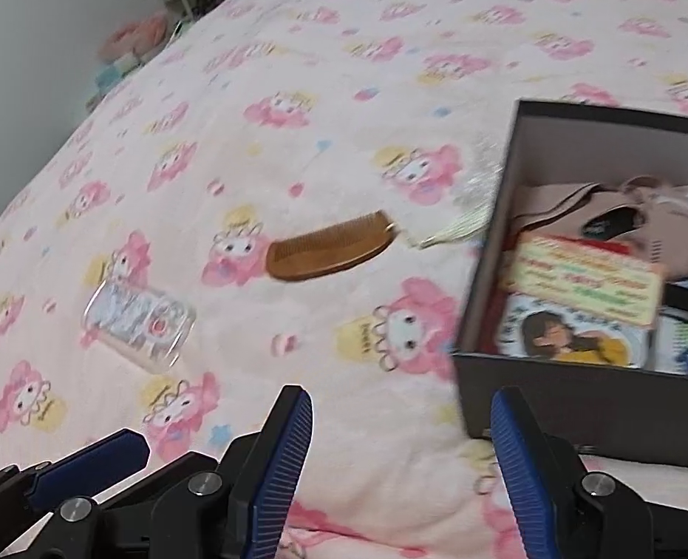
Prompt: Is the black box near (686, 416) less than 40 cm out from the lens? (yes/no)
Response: yes

